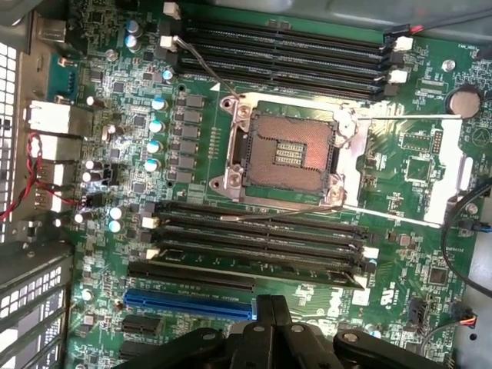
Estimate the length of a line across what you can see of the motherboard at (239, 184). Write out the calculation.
True span ≈ 28.4 cm
Opposite edges: (76, 184), (477, 184)
Apparent span = 477 - 76 = 401 px
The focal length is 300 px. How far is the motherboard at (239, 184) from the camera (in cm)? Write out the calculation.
Depth = focal length · true span / apparent span = 300 · 28.4 / 401 = 21.2 cm
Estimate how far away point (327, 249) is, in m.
0.215
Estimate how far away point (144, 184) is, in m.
0.213
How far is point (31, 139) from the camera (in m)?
0.182
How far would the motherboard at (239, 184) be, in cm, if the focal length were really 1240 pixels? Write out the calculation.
Depth = focal length · true span / apparent span = 1240 · 28.4 / 401 = 87.8 cm
